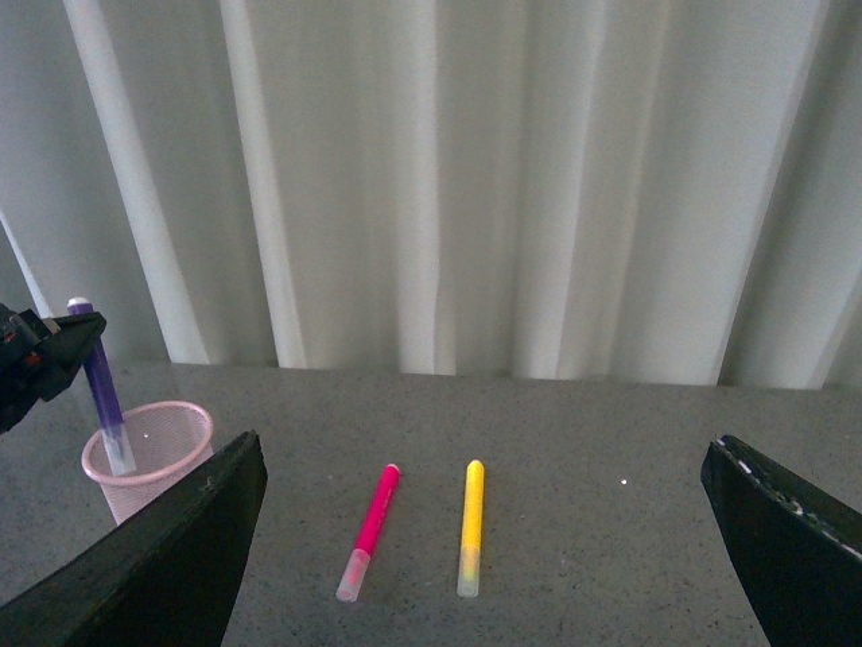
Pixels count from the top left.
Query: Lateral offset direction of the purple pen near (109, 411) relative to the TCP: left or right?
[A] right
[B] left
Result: B
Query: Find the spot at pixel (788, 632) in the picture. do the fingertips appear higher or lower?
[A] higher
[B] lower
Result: A
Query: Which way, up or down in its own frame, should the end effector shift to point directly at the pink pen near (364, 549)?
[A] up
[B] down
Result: B
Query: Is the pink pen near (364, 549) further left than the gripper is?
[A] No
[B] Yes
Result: B
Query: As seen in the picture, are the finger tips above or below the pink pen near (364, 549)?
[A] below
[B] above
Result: B
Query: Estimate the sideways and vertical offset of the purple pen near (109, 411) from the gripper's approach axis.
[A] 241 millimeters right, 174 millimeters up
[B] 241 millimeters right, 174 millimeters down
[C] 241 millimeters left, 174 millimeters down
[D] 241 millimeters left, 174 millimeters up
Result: C
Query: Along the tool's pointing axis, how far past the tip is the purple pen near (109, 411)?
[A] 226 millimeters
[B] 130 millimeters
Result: A
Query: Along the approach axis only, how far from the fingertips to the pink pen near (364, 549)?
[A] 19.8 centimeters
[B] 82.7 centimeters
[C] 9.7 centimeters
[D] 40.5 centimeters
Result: A
